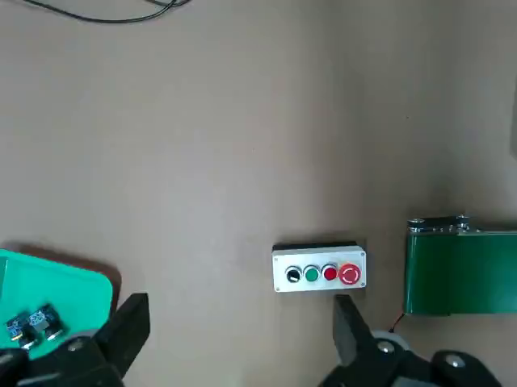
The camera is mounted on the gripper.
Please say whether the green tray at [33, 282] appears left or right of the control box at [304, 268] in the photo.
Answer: left
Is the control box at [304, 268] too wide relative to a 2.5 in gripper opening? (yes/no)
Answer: Yes.
